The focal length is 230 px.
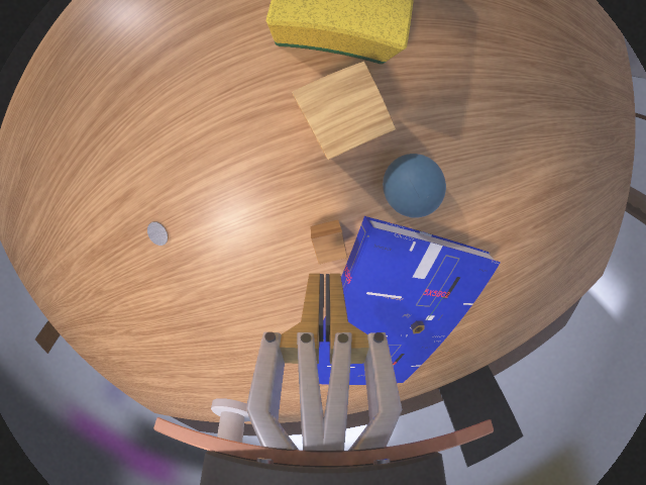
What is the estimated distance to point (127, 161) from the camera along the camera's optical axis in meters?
0.129

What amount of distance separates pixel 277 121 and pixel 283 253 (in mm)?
100

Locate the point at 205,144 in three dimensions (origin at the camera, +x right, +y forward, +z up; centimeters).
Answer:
(-8.2, 13.5, 6.8)

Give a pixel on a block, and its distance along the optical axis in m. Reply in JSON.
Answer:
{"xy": [328, 241], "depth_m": 0.155}

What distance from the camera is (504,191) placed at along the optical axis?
0.546 feet

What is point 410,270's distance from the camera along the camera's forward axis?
0.572 feet

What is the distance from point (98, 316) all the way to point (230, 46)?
39.3cm

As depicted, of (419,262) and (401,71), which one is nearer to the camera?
(401,71)

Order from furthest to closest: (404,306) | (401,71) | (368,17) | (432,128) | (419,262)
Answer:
(404,306), (419,262), (432,128), (401,71), (368,17)

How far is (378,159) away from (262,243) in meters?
0.108

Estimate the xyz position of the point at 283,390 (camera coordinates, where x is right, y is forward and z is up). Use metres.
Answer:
(-0.064, 0.306, -0.236)

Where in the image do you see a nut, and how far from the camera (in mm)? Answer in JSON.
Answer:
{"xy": [417, 328], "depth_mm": 212}

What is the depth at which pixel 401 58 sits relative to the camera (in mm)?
113

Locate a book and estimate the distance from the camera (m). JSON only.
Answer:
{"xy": [407, 292], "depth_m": 0.187}

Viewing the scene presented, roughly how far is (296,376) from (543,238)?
15.46 inches

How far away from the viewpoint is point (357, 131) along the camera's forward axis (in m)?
0.104

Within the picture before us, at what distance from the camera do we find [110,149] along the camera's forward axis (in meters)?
0.120

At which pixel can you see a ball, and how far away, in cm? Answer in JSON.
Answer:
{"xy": [414, 185], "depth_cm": 12.0}

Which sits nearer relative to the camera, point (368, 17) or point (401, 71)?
point (368, 17)

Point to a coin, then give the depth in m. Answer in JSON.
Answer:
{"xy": [157, 233], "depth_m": 0.161}

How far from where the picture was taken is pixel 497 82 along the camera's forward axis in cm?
11.7

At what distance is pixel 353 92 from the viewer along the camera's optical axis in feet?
0.308
